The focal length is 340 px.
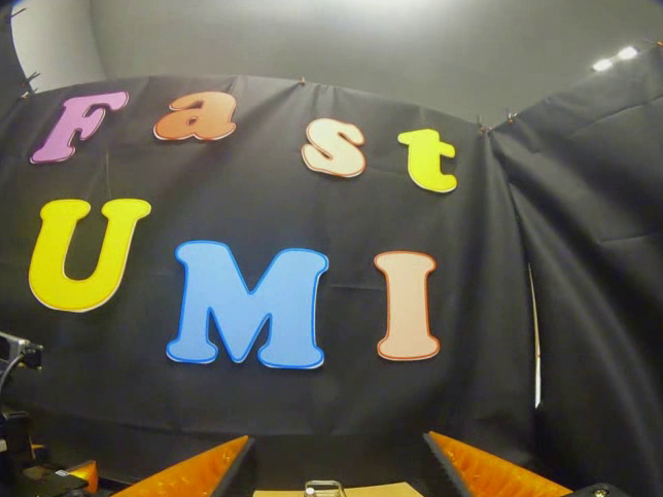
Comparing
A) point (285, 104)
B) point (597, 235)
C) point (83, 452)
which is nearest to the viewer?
point (83, 452)

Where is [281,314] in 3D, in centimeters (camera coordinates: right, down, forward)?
(-10.2, 15.0, 65.3)

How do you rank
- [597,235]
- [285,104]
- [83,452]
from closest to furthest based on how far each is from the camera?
[83,452], [597,235], [285,104]

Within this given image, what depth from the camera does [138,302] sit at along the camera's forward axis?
0.591m

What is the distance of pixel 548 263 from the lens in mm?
789

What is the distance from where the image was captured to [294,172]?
786mm

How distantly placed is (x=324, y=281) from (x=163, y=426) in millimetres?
496

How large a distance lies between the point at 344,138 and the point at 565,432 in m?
1.093

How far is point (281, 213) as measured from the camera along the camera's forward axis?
0.735m

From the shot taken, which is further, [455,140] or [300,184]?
[455,140]

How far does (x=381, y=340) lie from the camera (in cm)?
69.2

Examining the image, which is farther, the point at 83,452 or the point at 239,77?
the point at 239,77

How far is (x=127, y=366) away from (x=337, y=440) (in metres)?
0.486

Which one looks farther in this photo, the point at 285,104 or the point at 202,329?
the point at 285,104

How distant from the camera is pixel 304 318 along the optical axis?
0.662 meters

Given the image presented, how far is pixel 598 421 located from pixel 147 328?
1092 mm

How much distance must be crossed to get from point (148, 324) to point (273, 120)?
65.5 cm

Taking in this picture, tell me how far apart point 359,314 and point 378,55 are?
1265 mm

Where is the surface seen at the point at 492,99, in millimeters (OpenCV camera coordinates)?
(698, -792, 1213)

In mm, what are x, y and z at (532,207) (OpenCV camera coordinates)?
(613, -170, 880)

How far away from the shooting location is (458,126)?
1065mm

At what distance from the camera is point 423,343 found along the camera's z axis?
716 mm

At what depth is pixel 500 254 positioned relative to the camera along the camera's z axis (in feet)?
2.792
